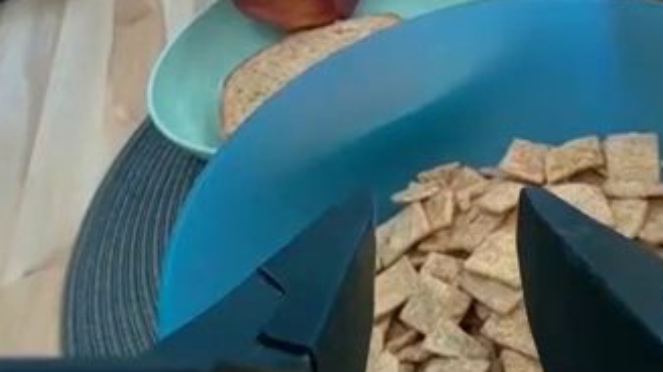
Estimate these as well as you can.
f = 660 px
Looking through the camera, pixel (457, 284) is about 0.195 meters away.
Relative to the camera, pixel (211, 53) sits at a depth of 0.377 meters.
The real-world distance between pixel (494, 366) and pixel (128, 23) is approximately 0.417 meters.
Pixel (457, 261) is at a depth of 0.202 meters.
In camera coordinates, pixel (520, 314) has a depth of 0.178 meters.
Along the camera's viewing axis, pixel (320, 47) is 0.333 meters out.
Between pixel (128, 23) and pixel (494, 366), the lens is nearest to pixel (494, 366).
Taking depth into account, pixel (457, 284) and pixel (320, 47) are 0.175 meters apart.
